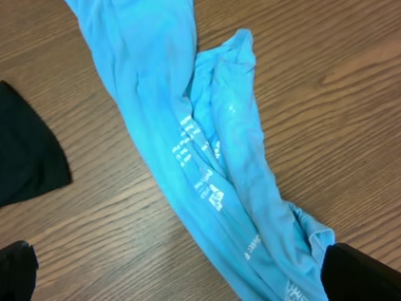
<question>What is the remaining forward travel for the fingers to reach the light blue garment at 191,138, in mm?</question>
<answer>about 246 mm</answer>
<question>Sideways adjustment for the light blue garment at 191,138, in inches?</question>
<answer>right by 0.5 in</answer>
